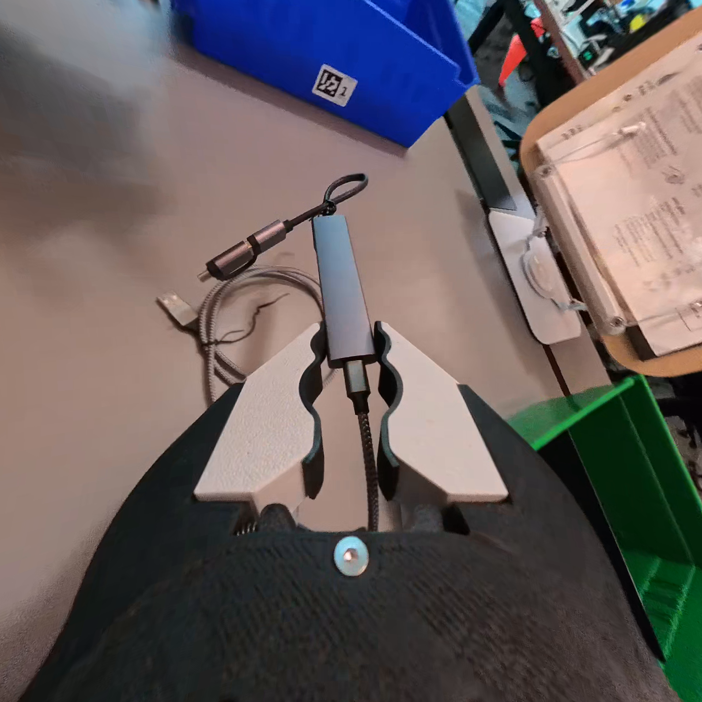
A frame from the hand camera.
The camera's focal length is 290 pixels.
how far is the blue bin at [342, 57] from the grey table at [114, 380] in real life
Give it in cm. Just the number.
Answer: 34.9
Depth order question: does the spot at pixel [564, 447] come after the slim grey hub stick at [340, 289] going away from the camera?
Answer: Yes
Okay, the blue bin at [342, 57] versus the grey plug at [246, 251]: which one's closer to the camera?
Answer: grey plug
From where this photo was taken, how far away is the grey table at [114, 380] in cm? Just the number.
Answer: 17.4
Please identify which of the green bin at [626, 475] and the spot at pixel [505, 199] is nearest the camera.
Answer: green bin at [626, 475]
